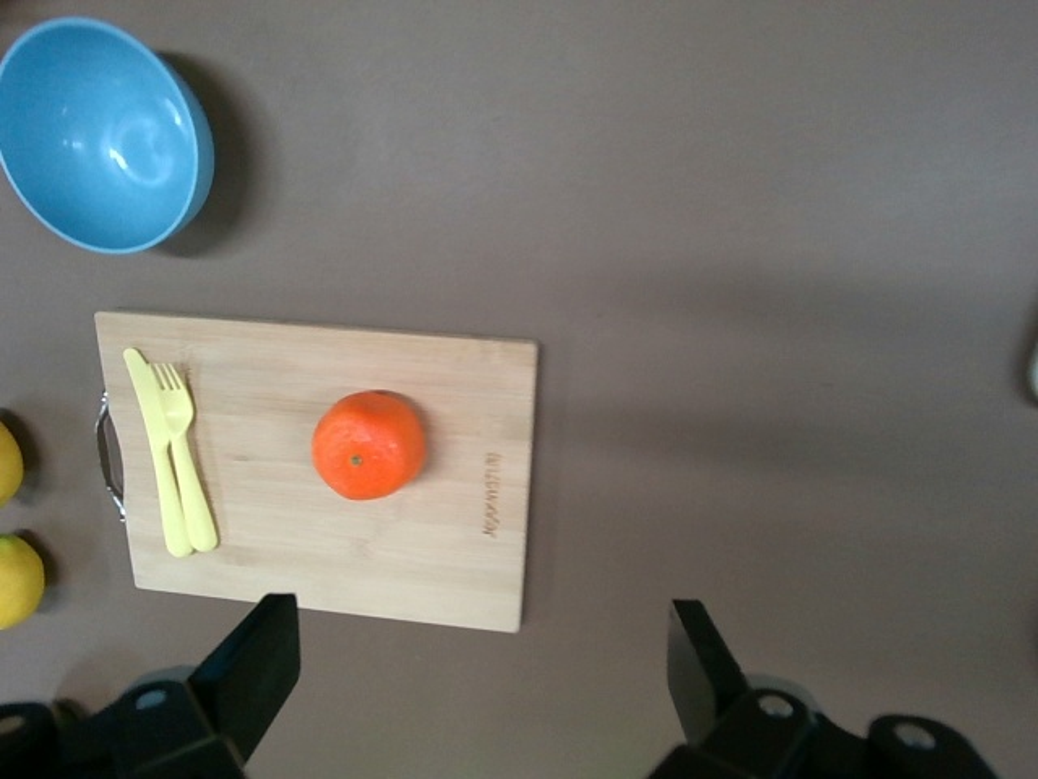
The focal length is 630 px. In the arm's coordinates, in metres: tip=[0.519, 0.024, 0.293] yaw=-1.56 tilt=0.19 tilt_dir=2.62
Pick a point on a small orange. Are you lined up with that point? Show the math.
Small orange: pixel (368, 438)
Where the gripper would land: (551, 376)
Gap right in the picture ~ -0.114 m
Gap up in the picture ~ -0.027 m
Picture right, in the arm's axes = (cos(yaw), sin(yaw)) = (cos(-1.56), sin(-1.56)) = (0.011, -1.000)
Picture up, in the arm's axes = (-sin(yaw), cos(yaw)) = (1.000, 0.011)
Move = gap right * picture right + gap up * picture up = -0.114 * (0.011, -1.000) + (-0.027) * (1.000, 0.011) = (-0.028, 0.114) m
New position = tip + move = (0.519, 0.024) + (-0.028, 0.114) = (0.491, 0.138) m
Length of the move = sqrt((-0.028)**2 + 0.114**2) = 0.117 m
Lined up (within 0.02 m)? 0.117 >= 0.02, so no
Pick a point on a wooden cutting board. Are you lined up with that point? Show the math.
Wooden cutting board: pixel (430, 552)
Where the gripper would land: (551, 376)
Gap right in the picture ~ -0.095 m
Gap up in the picture ~ -0.141 m
Picture right, in the arm's axes = (cos(yaw), sin(yaw)) = (cos(-1.56), sin(-1.56)) = (0.011, -1.000)
Picture up, in the arm's axes = (-sin(yaw), cos(yaw)) = (1.000, 0.011)
Move = gap right * picture right + gap up * picture up = -0.095 * (0.011, -1.000) + (-0.141) * (1.000, 0.011) = (-0.142, 0.093) m
New position = tip + move = (0.519, 0.024) + (-0.142, 0.093) = (0.377, 0.117) m
Length of the move = sqrt((-0.142)**2 + 0.093**2) = 0.170 m
Lined up (within 0.02 m)? 0.170 >= 0.02, so no
